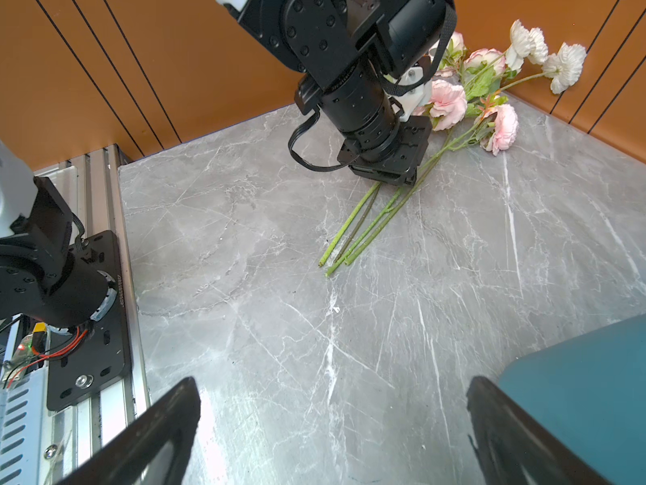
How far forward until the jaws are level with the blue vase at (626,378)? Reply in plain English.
2.7cm more.

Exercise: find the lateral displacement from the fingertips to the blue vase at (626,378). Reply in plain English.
Roughly 14.6cm right for the blue vase at (626,378).

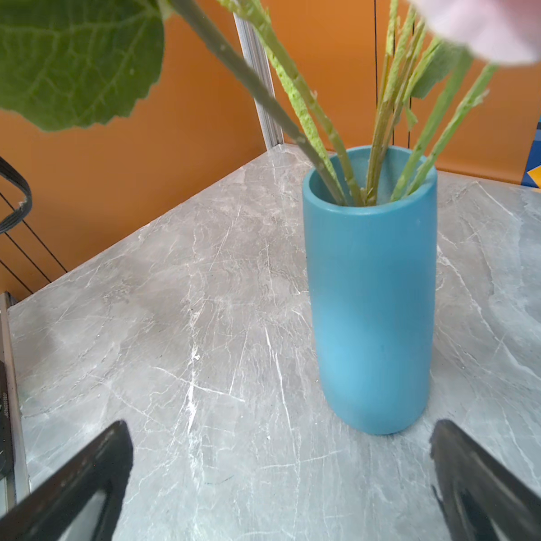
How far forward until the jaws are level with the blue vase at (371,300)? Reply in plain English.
8.2cm more.

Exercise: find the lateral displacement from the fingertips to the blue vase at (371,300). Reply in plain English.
Roughly 5.3cm right for the blue vase at (371,300).

